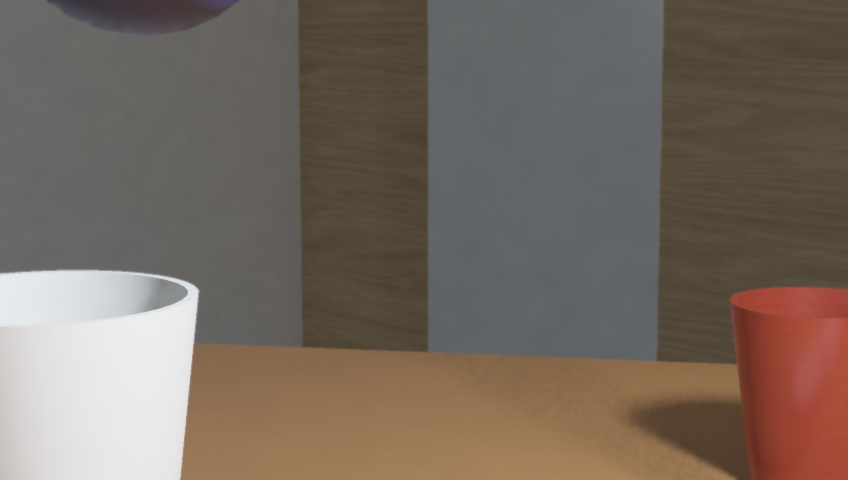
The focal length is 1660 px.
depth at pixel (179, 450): 0.48 m.
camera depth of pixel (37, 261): 3.99 m.
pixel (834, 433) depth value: 0.65 m.
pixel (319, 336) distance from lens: 4.57 m.
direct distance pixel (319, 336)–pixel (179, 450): 4.09 m.
